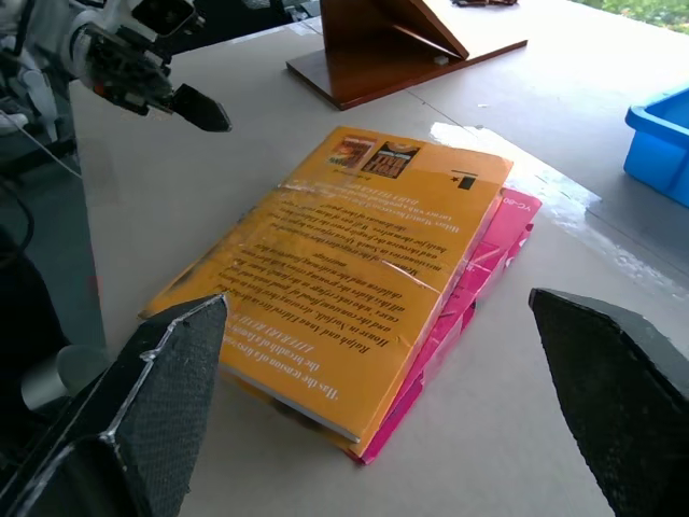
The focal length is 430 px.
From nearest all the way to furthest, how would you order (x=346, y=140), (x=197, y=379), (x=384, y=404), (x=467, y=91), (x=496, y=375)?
(x=197, y=379) < (x=384, y=404) < (x=496, y=375) < (x=346, y=140) < (x=467, y=91)

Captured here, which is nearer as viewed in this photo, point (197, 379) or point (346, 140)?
point (197, 379)

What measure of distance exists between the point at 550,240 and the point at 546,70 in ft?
1.023

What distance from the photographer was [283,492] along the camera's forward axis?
8.73 inches

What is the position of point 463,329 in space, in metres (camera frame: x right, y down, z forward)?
(0.079, 0.045, 0.269)

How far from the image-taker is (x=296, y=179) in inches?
13.17

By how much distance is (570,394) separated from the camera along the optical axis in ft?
0.279

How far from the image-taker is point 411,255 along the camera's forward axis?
0.260 metres

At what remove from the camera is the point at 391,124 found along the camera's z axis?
18.59 inches

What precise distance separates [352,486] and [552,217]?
255 millimetres

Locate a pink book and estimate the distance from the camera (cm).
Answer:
[479,285], 26.5 cm

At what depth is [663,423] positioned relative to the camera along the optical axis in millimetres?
61

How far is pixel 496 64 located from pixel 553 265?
36.1 cm

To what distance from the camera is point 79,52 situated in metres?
0.327

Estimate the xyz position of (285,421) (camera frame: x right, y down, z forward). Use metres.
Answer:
(-0.031, 0.095, 0.247)

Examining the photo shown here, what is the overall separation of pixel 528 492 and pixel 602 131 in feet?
1.187

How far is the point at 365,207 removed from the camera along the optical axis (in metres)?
0.298

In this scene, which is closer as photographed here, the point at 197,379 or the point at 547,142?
the point at 197,379
